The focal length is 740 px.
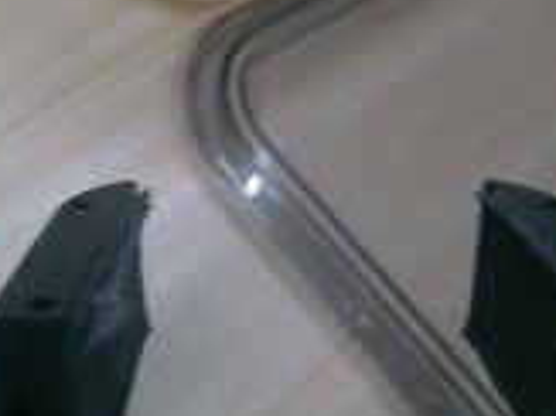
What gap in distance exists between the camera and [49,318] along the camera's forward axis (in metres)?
0.070

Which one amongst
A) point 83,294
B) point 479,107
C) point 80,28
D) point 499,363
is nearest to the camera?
point 83,294

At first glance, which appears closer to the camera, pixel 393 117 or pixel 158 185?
pixel 158 185

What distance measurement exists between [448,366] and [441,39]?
8.7 cm

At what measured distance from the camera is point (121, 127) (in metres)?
0.154

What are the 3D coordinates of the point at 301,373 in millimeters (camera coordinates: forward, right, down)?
(143, 4, 32)

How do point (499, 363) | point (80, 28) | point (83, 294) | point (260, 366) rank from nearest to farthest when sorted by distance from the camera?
point (83, 294), point (499, 363), point (260, 366), point (80, 28)

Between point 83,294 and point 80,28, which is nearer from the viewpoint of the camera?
point 83,294

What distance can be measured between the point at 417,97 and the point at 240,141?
4.9cm

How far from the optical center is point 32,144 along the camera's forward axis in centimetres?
14.6

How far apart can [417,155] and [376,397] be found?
0.193ft

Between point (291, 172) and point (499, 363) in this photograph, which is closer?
point (499, 363)

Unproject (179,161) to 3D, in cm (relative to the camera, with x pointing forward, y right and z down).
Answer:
(15.5, -2.1, -1.0)

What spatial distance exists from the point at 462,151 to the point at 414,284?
0.039 metres

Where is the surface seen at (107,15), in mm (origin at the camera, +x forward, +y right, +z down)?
(165, -39, -44)

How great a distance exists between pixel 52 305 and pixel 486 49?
0.511 feet

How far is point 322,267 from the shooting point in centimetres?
15.4

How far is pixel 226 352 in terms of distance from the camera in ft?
0.460

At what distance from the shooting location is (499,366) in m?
0.096

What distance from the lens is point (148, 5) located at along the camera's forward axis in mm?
170

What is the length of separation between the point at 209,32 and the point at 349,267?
63 millimetres

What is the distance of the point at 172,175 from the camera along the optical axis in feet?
0.502

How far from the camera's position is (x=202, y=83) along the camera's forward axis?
0.541 ft
